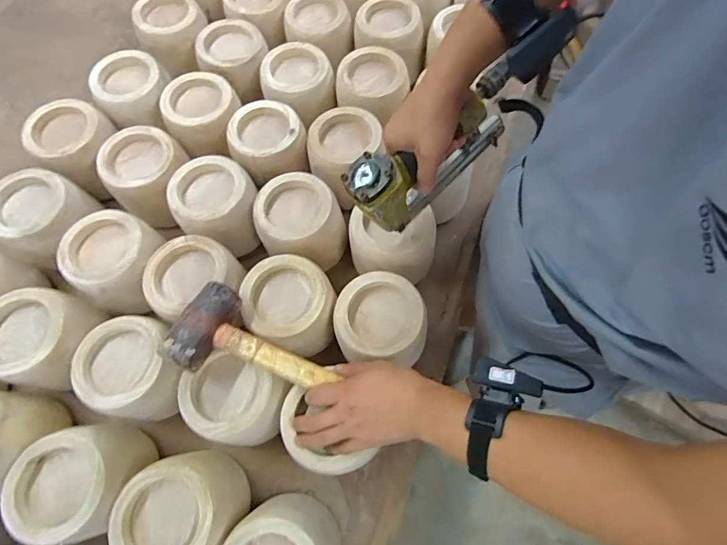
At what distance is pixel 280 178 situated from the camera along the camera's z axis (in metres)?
0.664

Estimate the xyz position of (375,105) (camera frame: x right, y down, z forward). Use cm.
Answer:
(2.2, -28.9, 73.5)

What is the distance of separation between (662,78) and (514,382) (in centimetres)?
29.0

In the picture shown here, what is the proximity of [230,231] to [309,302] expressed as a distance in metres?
0.185

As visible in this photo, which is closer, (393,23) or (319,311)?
(319,311)

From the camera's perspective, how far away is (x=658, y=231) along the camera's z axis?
0.267m

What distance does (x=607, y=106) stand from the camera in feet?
0.919

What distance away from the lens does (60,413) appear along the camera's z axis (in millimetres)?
634

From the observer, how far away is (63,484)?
53.4cm

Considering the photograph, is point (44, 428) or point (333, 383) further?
point (44, 428)

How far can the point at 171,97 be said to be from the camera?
732mm

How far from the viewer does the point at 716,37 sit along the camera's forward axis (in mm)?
202

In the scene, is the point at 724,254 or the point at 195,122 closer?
the point at 724,254

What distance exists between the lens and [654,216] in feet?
0.877

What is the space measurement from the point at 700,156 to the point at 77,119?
2.730 feet

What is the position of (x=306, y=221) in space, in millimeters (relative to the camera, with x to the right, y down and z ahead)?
(-86, -78, 650)

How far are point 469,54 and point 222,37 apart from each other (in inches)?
21.81

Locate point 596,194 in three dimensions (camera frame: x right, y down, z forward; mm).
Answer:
(175, -58, 310)

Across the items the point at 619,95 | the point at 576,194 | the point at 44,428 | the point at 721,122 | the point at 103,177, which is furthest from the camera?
the point at 103,177

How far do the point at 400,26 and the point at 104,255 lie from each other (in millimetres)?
644

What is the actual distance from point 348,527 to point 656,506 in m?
0.414

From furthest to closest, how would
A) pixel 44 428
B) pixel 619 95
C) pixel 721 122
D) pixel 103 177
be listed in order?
pixel 103 177, pixel 44 428, pixel 619 95, pixel 721 122

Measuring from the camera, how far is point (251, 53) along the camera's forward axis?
0.763 meters
